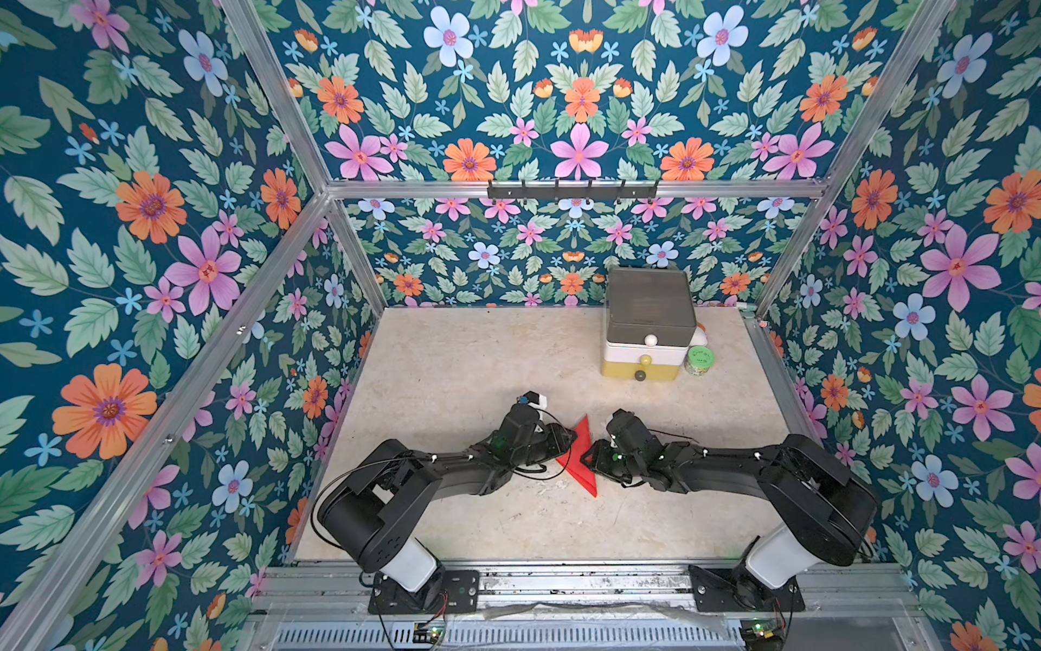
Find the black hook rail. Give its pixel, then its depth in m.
(590, 191), 0.934 m
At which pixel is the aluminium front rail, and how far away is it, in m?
(293, 595), 0.765 m
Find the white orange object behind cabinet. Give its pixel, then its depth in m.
(700, 337), 1.104 m
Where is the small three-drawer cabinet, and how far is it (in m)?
(650, 320), 0.918 m
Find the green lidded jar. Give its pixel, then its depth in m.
(699, 359), 1.045 m
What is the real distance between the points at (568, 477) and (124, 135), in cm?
91.4
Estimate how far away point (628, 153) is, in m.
0.90
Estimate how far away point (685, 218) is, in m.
1.04
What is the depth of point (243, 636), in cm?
71.7
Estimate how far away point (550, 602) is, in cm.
74.2
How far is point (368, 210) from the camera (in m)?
1.00
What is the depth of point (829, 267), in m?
0.97
